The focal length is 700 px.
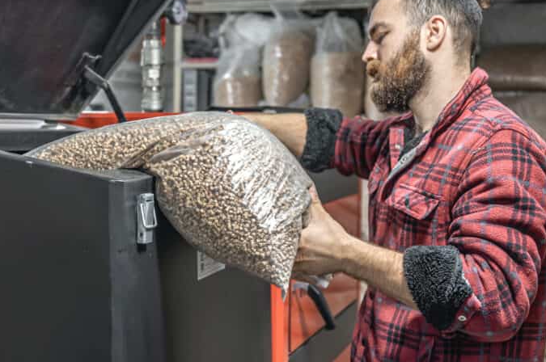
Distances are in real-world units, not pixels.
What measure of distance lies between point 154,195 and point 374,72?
63 centimetres

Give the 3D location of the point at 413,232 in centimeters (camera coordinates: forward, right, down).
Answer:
(126, 25, 9)

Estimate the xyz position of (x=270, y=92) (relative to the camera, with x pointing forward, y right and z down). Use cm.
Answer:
(335, -1, -42)

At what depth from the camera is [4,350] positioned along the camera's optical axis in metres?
0.88

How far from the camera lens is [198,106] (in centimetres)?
372

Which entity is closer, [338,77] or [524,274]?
[524,274]

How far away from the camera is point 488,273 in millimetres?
1031

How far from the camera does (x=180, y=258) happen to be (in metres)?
0.96

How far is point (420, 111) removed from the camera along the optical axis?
4.50 feet

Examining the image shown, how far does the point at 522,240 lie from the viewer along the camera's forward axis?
1061mm

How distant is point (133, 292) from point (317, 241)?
29cm

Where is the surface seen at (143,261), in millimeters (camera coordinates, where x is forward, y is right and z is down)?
(861, -160, 99)

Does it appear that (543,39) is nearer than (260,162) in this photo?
No

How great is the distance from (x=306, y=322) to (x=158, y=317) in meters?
0.78

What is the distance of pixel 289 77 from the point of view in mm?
3302

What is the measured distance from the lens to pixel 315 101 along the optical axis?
3288 millimetres

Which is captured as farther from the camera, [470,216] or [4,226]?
[470,216]

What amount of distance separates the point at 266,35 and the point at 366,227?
1.38 m

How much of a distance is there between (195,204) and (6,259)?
9.7 inches

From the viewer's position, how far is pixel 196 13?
395 cm

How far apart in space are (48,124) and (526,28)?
108 inches

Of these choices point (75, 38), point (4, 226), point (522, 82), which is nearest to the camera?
point (4, 226)

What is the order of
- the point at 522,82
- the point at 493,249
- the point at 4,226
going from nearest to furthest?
the point at 4,226 < the point at 493,249 < the point at 522,82
